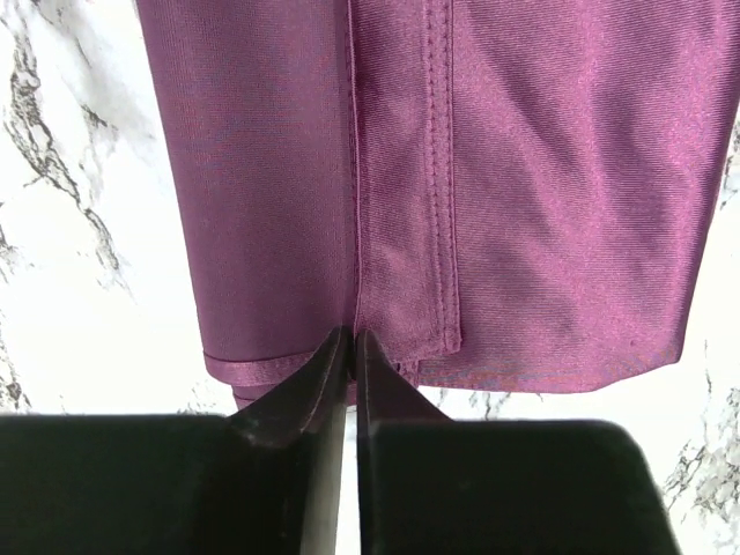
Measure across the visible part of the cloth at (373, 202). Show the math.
Actual span ≈ 16.5 cm
Opposite edges: (179, 202), (715, 202)
Apparent span = 715 - 179 = 536 px
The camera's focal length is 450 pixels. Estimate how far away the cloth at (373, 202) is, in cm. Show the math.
Distance = focal length × actual span / apparent span = 450 × 16.5 / 536 = 13.9 cm
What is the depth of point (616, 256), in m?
0.14
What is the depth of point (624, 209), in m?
0.14
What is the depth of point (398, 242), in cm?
13.7
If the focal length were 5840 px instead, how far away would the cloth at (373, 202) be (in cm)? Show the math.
Distance = focal length × actual span / apparent span = 5840 × 16.5 / 536 = 179.8 cm
